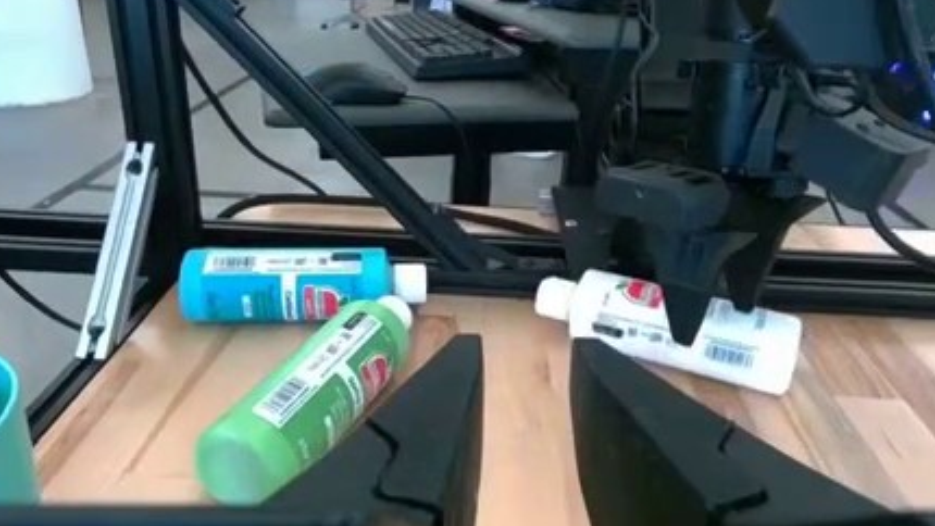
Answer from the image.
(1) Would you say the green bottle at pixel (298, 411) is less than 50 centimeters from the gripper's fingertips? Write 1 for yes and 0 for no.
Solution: 1
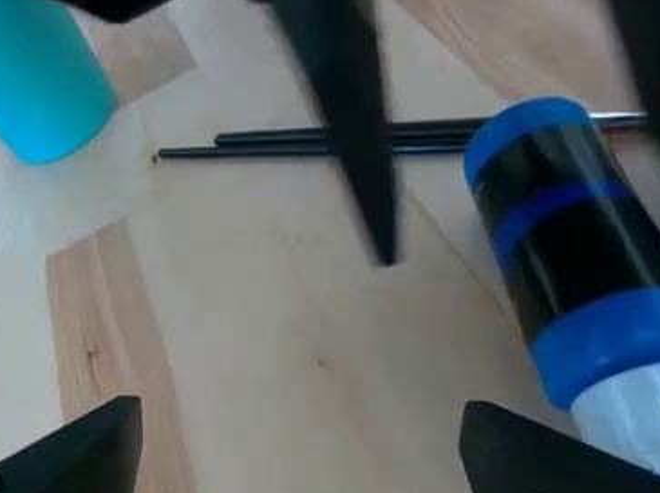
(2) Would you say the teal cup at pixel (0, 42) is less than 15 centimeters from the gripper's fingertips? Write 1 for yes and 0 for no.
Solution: 0
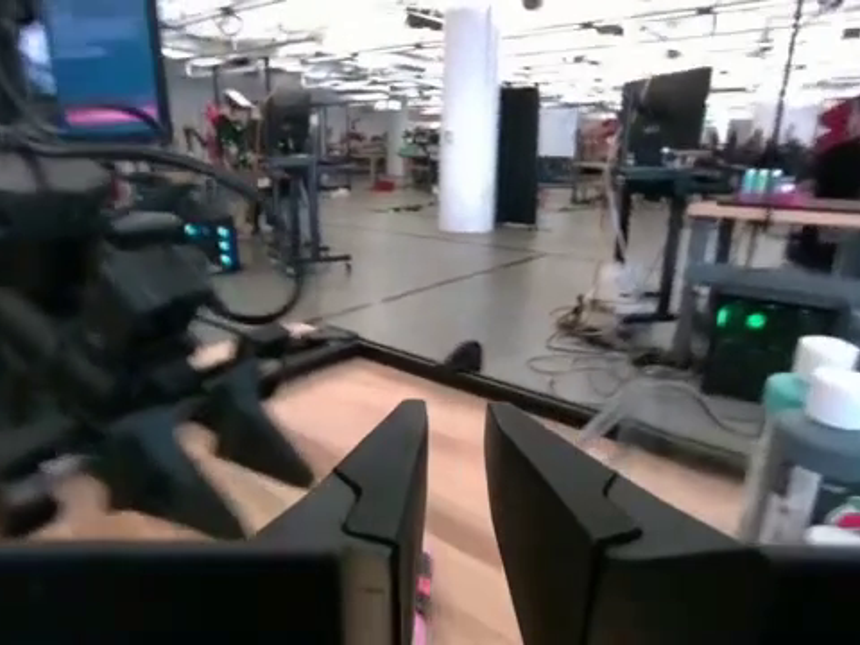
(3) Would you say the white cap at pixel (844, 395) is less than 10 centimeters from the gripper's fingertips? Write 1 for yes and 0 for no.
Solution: 0
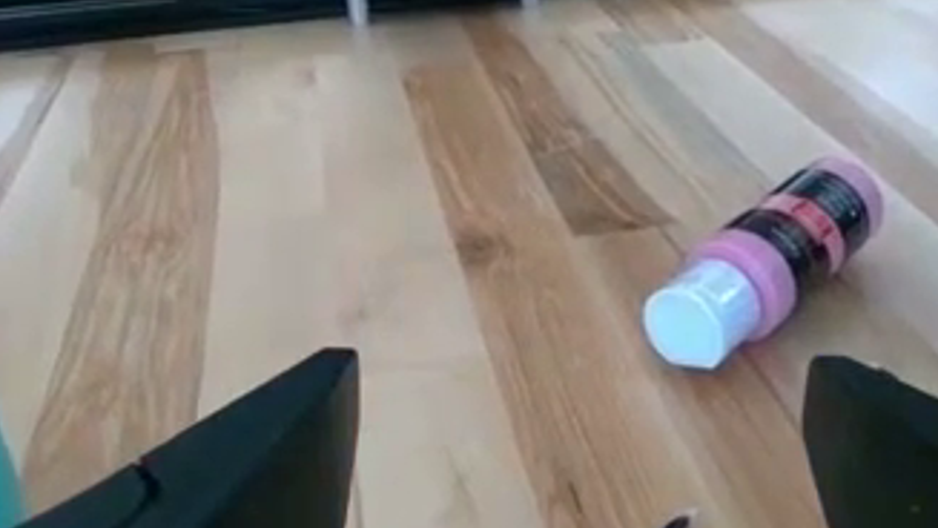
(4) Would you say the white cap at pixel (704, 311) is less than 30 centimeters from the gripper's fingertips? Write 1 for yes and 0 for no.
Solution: 1
